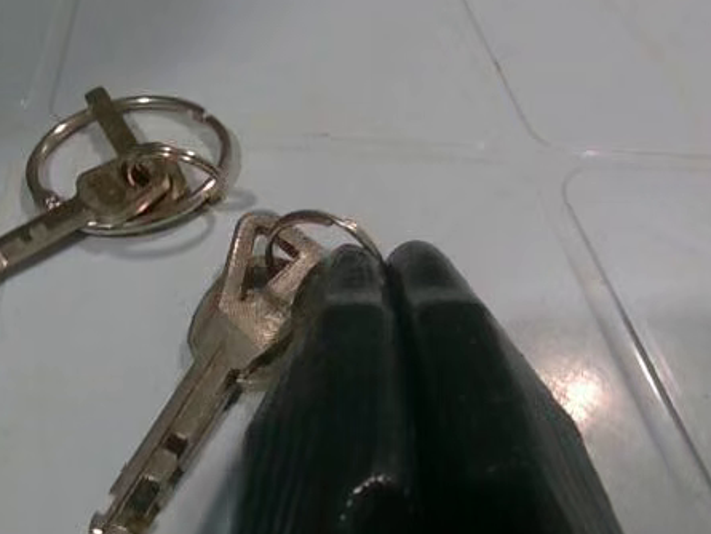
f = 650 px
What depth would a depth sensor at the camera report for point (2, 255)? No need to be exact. about 11 cm
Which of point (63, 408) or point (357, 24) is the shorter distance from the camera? point (63, 408)
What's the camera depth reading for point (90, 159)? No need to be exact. about 13 cm
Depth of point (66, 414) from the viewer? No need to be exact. about 9 cm
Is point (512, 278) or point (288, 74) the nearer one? point (512, 278)
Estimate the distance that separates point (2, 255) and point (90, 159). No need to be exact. about 3 cm
